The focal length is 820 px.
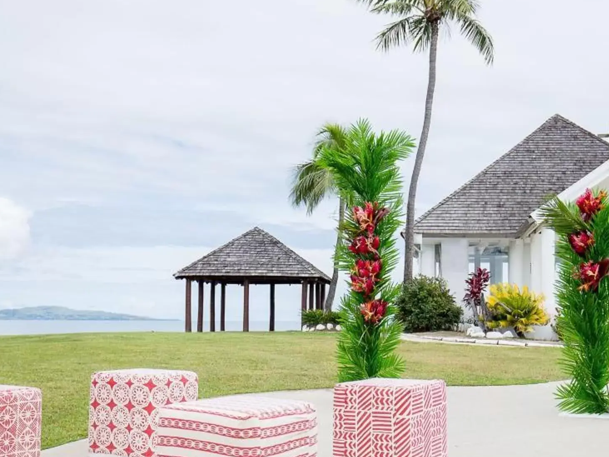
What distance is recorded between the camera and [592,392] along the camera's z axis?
1007 centimetres

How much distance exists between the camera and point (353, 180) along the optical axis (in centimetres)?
987

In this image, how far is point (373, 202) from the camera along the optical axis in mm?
9795

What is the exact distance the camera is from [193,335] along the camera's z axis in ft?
87.7

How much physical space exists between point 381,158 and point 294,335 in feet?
58.6

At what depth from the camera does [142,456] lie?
7.28m

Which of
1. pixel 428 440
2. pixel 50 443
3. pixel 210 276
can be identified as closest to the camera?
pixel 428 440

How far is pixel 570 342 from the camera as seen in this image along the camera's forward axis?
10396 millimetres

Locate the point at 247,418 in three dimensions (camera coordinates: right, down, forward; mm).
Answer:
(-316, 1066, 4619)

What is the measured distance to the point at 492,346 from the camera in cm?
2071

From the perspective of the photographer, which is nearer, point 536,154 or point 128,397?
point 128,397

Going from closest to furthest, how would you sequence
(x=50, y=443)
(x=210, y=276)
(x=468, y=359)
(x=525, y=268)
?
(x=50, y=443)
(x=468, y=359)
(x=525, y=268)
(x=210, y=276)

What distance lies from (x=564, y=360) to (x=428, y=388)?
18.4 ft

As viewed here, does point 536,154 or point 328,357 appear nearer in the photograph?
point 328,357

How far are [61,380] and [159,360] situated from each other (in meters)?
3.49

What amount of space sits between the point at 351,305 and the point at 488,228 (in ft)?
55.8

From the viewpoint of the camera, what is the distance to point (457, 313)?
25392 mm

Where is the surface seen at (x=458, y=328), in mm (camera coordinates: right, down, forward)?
(4895, 3176, 25484)

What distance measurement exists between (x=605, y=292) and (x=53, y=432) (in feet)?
21.9

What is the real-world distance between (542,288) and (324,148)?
14.7 meters

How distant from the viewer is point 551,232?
22445mm

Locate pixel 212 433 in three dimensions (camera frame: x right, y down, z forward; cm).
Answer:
(-52, 117, 472)
